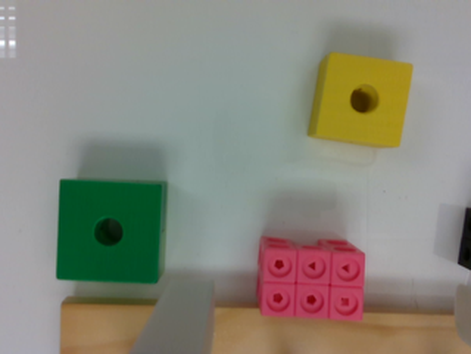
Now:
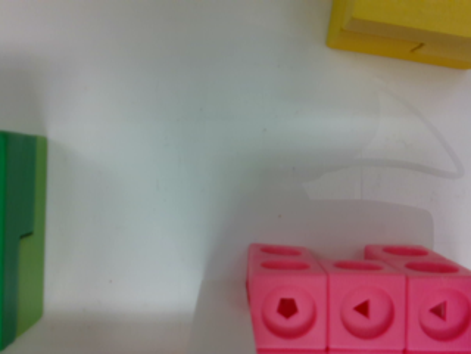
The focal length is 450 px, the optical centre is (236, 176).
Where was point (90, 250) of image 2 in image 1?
[188, 238]
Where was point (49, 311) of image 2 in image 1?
[167, 269]
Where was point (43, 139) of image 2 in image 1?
[166, 182]
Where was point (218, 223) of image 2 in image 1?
[252, 225]
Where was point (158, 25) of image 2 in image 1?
[222, 126]
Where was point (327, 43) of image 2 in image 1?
[307, 135]
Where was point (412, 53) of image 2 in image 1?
[349, 142]
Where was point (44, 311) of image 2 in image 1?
[165, 269]
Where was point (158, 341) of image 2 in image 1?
[221, 284]
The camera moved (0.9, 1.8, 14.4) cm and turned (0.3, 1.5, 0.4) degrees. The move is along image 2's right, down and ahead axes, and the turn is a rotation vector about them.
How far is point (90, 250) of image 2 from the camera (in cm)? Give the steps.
Match in image 1: (188, 238)
Lens distortion: small
Corrected for the turn = (188, 238) rotated by (-0.3, -1.5, -0.4) degrees = (176, 241)
Disparity in x = 176 - 90 = 86 px
Pixels from centre = 176 - 236 = -60 px
Depth = (focal length * move right - pixels from centre * move ahead) / disparity = (450 * 0.9 - (-60) * 14.4) / 86 = (405 - (-864)) / 86 = 1269 / 86 = 14.8 cm
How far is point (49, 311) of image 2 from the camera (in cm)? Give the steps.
Match in image 1: (167, 269)
Lens distortion: small
Corrected for the turn = (167, 269) rotated by (-0.3, -1.5, -0.4) degrees = (155, 272)
Disparity in x = 155 - 49 = 106 px
Pixels from centre = 155 - 236 = -81 px
Depth = (focal length * move right - pixels from centre * move ahead) / disparity = (450 * 0.9 - (-81) * 14.4) / 106 = (405 - (-1166.4)) / 106 = 1571.4 / 106 = 14.8 cm
